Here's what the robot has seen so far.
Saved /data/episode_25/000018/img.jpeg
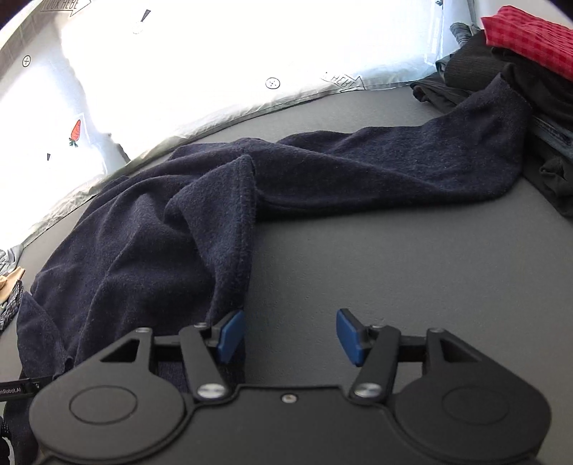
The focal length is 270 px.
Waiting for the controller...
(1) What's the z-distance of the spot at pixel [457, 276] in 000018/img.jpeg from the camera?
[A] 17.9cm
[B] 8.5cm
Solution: [A] 17.9cm
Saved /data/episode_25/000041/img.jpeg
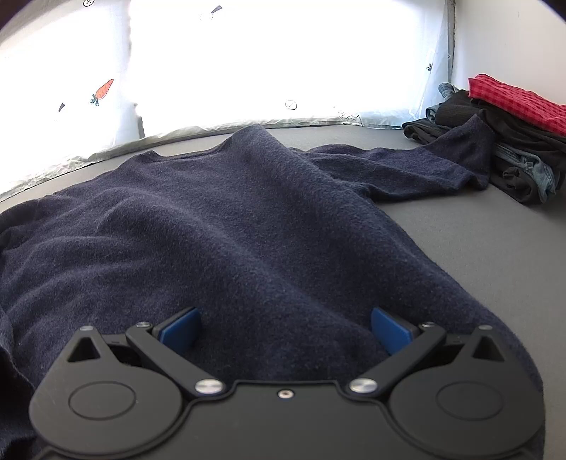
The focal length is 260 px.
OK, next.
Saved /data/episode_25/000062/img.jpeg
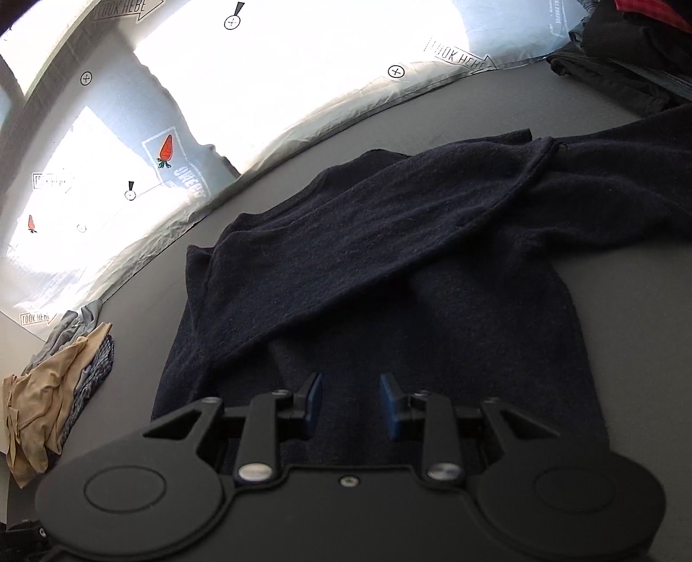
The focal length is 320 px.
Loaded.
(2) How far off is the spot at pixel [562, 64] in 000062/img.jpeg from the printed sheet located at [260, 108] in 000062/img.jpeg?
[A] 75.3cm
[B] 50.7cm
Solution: [B] 50.7cm
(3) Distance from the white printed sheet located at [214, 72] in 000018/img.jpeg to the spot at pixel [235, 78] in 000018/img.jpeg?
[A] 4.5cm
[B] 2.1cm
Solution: [A] 4.5cm
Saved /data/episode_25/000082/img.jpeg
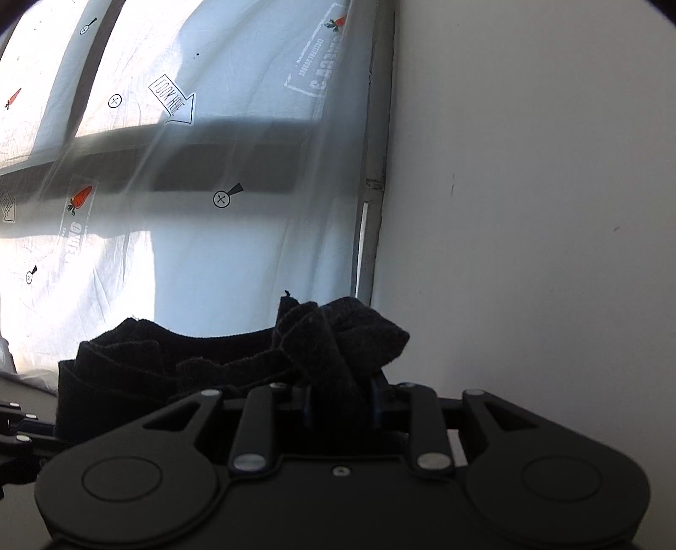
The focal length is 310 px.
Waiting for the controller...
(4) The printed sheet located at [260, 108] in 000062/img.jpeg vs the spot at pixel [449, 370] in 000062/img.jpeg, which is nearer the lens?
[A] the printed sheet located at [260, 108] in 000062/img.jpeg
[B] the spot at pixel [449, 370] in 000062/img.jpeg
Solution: [B] the spot at pixel [449, 370] in 000062/img.jpeg
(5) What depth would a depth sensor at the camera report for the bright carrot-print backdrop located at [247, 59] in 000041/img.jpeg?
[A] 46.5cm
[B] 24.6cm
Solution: [A] 46.5cm
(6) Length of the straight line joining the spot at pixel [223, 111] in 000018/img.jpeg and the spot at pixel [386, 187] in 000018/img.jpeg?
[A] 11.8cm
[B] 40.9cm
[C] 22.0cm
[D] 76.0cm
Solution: [B] 40.9cm
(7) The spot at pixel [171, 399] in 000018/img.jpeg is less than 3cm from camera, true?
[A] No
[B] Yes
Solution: [A] No
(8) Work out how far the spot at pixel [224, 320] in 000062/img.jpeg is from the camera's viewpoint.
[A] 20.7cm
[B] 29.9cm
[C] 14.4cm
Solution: [B] 29.9cm
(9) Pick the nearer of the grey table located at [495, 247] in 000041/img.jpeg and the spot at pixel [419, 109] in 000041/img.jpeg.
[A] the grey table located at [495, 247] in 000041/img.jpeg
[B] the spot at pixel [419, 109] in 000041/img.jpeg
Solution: [A] the grey table located at [495, 247] in 000041/img.jpeg
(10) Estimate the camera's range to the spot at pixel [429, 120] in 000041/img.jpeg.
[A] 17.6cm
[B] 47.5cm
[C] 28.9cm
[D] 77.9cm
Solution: [B] 47.5cm
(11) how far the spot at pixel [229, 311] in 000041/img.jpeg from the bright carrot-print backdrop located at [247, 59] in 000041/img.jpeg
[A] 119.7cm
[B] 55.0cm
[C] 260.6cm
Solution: [B] 55.0cm
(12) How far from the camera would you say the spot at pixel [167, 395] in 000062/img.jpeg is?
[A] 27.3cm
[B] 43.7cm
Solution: [A] 27.3cm
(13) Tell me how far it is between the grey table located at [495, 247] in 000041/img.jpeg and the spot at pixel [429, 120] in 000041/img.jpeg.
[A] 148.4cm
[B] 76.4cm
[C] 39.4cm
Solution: [C] 39.4cm
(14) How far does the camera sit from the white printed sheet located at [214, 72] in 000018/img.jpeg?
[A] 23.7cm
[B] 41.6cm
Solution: [B] 41.6cm
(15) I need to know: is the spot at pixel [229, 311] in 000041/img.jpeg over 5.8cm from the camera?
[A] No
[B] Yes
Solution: [B] Yes
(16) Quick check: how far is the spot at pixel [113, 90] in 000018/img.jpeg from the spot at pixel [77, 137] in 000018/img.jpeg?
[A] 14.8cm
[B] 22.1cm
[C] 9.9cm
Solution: [A] 14.8cm
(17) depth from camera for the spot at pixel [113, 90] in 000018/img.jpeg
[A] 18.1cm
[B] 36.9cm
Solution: [B] 36.9cm
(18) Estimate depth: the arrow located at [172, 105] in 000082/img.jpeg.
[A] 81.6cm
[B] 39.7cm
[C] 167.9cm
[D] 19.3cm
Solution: [B] 39.7cm
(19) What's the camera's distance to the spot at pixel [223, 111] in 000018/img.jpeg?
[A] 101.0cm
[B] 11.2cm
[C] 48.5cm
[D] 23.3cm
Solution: [C] 48.5cm
